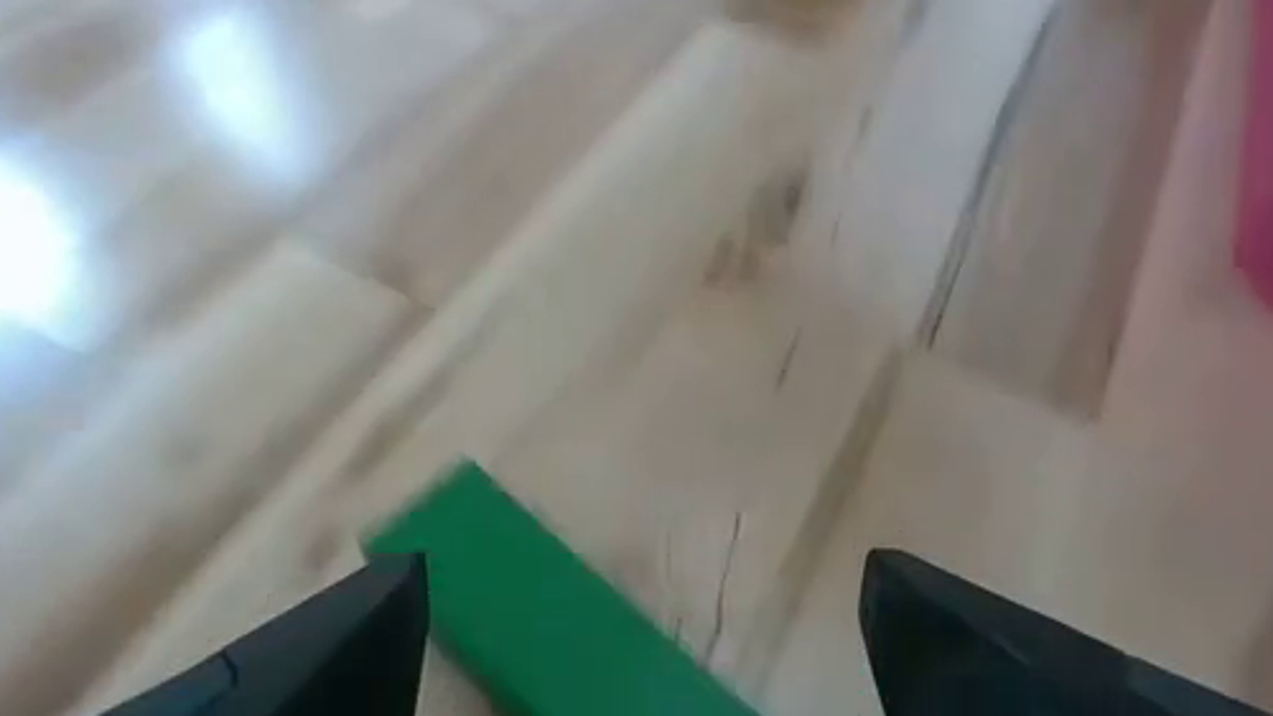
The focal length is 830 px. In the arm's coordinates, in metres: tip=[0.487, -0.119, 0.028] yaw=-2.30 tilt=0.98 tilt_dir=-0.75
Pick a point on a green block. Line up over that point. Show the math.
Green block: pixel (586, 676)
Going straight down, the gripper lands at: (641, 650)
Gap right in the image ≈ -0.008 m
Gap up in the image ≈ -0.005 m
Image right, in the arm's axes = (cos(yaw), sin(yaw)) = (cos(-2.30), sin(-2.30)) = (-0.666, -0.746)
Image up, in the arm's axes = (-sin(yaw), cos(yaw)) = (0.746, -0.666)
Move = gap right * image right + gap up * image up = -0.008 * (-0.666, -0.746) + (-0.005) * (0.746, -0.666) = (0.002, 0.009) m
New position = tip + move = (0.487, -0.119) + (0.002, 0.009) = (0.489, -0.110) m
Distance to move = sqrt(0.002^2 + 0.009^2) = 0.009 m
Lined up to begin with (within 0.02 m)? 0.009 < 0.02, so yes
